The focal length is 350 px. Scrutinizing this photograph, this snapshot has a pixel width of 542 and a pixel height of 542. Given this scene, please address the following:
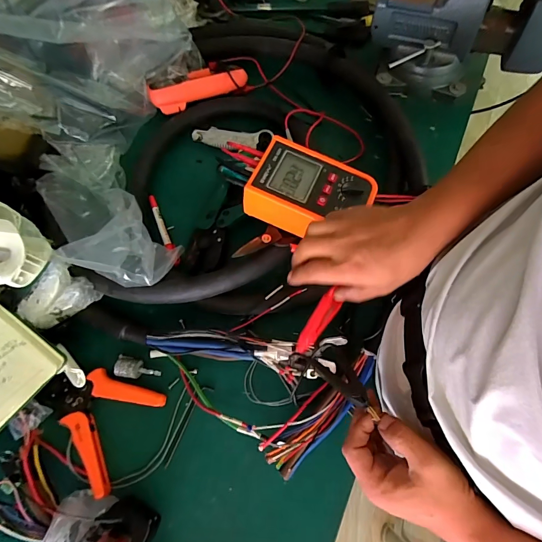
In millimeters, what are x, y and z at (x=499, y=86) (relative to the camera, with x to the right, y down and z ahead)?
(1132, -911, 1601)

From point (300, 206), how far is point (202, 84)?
1.103ft

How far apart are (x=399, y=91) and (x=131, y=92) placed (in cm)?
47.0

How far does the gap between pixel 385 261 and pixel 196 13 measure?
29.17 inches

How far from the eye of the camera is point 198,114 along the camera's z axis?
0.632 m

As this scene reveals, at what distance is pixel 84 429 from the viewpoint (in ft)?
1.542

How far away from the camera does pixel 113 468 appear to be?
18.08 inches

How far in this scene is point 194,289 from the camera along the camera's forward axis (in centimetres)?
47.2

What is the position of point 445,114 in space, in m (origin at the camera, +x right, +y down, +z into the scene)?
(0.318, -0.285, 0.599)

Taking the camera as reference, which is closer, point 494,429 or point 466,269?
point 494,429

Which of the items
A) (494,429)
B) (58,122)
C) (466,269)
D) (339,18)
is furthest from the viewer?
(339,18)

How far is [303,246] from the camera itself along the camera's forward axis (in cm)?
34.6

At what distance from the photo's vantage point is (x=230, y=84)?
2.039ft

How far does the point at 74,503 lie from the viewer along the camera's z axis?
0.439m

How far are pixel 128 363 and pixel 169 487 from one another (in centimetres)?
16.3

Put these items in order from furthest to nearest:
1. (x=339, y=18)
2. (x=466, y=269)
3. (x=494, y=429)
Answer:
(x=339, y=18) > (x=466, y=269) > (x=494, y=429)

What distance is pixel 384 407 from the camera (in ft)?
1.317

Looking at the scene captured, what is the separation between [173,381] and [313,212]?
0.979 feet

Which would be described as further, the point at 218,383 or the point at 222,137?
the point at 222,137

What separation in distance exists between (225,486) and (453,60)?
0.753 meters

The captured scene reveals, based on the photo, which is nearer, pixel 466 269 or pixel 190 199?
pixel 466 269

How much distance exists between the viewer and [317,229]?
1.116 feet

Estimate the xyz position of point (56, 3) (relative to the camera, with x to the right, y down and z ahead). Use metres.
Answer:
(-0.236, -0.299, 0.418)
